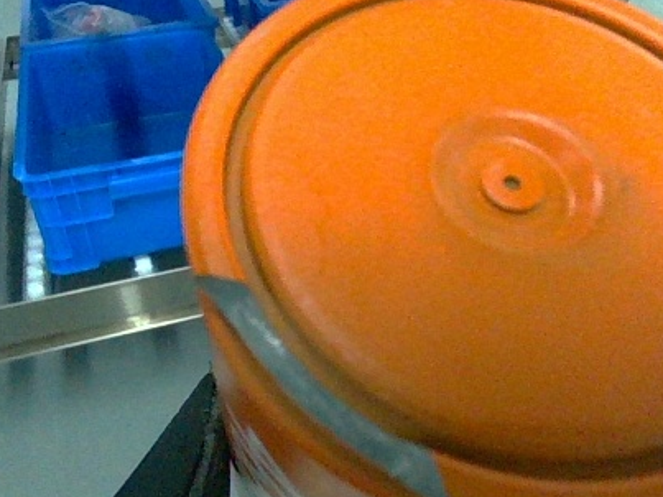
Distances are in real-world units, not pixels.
The distance from point (440,106) to point (27,73) is 108.7 cm.
From where the picture was taken, point (46,22) is about 130.3 cm away.
Point (71,20) lies at roughly 128.4 cm from the camera.
Point (198,427) sits 8.4 cm from the camera.
The distance separating point (71,20) and point (46,22) is roughly 6.3 cm.
In terms of distance to the camera, between point (27,73) and point (466,22) the larger belongs to point (27,73).
